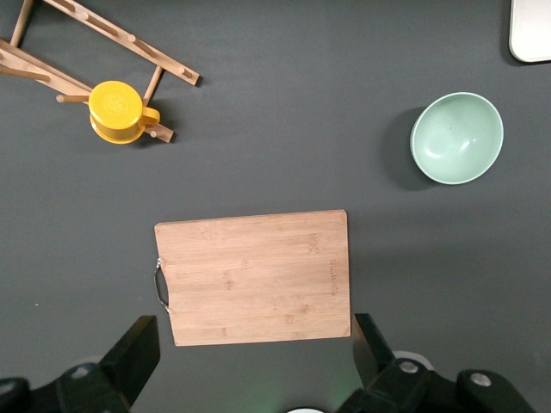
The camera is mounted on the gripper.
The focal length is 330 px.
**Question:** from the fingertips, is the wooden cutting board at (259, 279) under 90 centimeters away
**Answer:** Yes

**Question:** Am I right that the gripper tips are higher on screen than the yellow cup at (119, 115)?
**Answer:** No

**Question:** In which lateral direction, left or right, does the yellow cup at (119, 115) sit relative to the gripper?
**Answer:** Left

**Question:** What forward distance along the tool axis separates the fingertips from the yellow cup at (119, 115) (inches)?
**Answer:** 11.8 inches

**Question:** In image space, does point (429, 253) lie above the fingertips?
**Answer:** Yes

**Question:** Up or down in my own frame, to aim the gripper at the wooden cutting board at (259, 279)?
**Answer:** Down

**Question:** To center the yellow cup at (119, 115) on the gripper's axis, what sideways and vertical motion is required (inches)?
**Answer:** Left: 8.1 inches, then up: 6.5 inches

